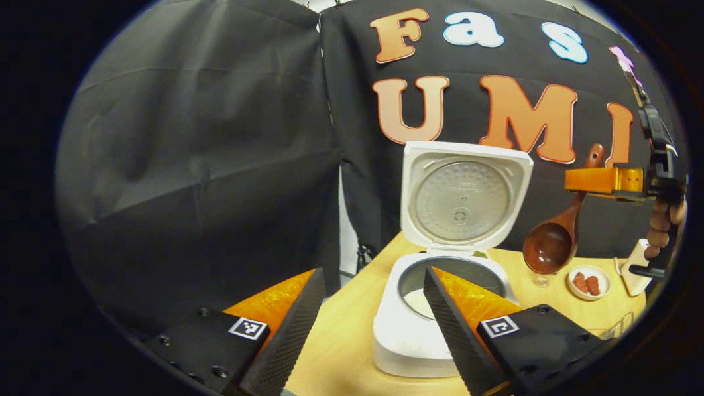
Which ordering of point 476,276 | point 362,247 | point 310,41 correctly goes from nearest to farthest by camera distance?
point 476,276
point 310,41
point 362,247

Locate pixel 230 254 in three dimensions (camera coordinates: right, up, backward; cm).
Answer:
(-41.0, -21.6, -60.4)

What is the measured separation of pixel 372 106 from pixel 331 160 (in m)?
0.339

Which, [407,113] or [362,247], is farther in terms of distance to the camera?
[362,247]

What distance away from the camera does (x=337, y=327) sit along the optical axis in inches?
15.29

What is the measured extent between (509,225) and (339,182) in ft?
2.755

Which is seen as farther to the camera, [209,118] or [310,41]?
[310,41]

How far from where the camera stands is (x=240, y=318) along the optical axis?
7.4 cm

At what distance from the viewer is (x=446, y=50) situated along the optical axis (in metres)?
0.530

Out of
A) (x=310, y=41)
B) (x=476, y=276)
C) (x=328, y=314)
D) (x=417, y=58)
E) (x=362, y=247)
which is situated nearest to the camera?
(x=476, y=276)

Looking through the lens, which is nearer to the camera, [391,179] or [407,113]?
[407,113]

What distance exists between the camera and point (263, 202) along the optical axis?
690 millimetres

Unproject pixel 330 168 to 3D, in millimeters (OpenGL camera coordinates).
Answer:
(-102, 157, -973)

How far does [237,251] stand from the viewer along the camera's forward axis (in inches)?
24.70

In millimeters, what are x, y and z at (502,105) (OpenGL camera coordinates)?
(474, 333, -489)

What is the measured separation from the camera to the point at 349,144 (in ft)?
3.182

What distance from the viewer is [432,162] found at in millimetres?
336

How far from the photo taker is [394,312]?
277mm

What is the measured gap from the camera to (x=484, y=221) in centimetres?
35.9

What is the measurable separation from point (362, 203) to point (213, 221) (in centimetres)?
72.4

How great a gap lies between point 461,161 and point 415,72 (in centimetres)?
57.7

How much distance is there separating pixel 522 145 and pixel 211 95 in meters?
0.972

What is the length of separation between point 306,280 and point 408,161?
28.4 centimetres
